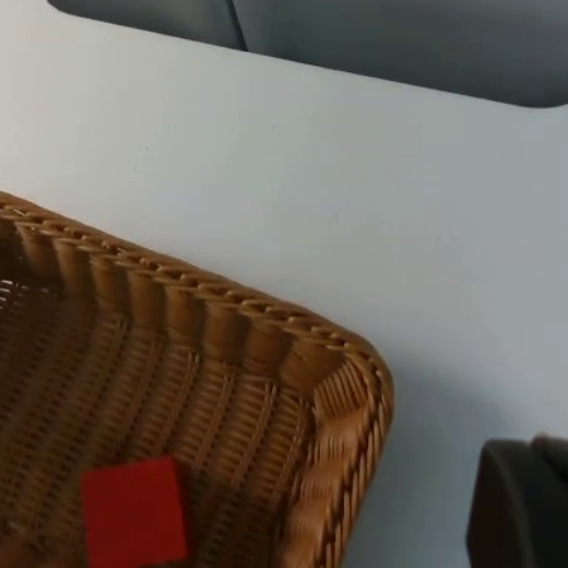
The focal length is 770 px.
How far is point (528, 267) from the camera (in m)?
0.470
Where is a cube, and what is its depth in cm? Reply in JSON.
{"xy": [135, 515], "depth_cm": 42.9}
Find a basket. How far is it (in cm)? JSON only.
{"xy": [213, 329], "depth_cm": 44.6}
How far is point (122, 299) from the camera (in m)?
0.476
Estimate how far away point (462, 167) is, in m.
0.495
